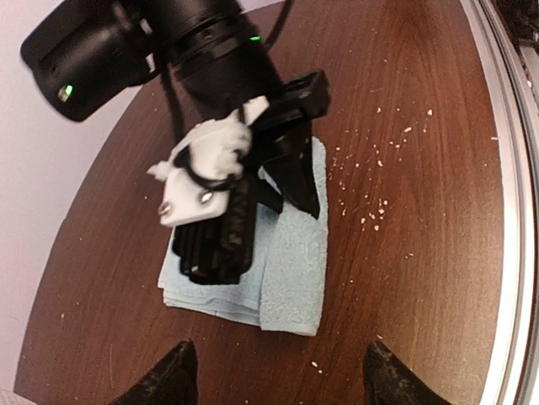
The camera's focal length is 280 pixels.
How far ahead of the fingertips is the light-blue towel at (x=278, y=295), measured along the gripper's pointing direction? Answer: It's 7.5 centimeters.
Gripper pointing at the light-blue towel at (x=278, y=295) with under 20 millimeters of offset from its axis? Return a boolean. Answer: false
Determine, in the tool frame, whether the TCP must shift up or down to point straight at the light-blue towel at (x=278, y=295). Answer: Move the gripper down.
